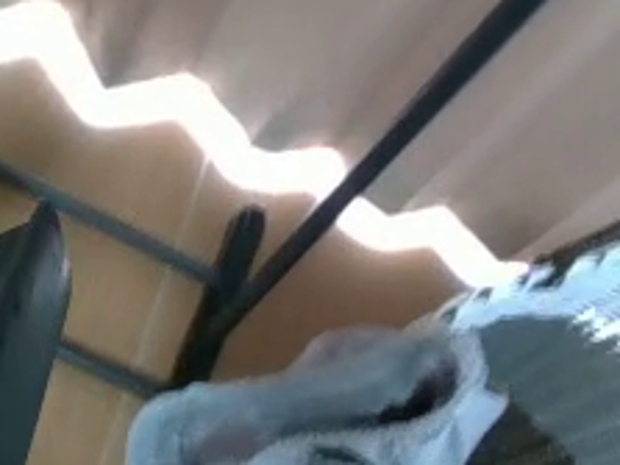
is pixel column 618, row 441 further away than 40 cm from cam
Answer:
yes
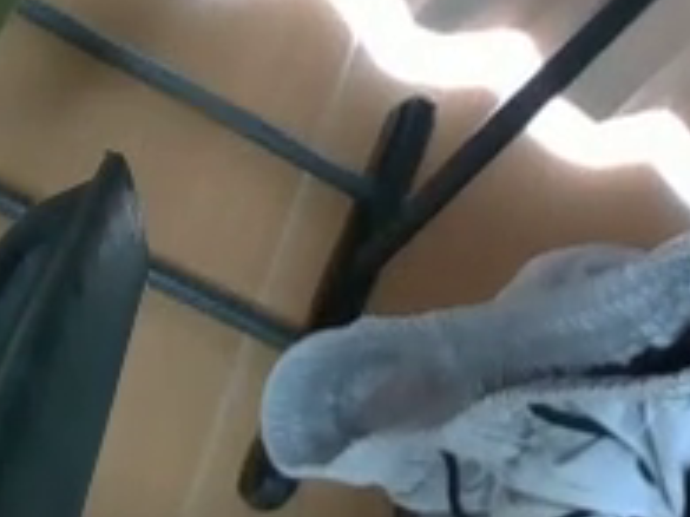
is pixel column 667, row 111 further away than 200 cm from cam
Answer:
no
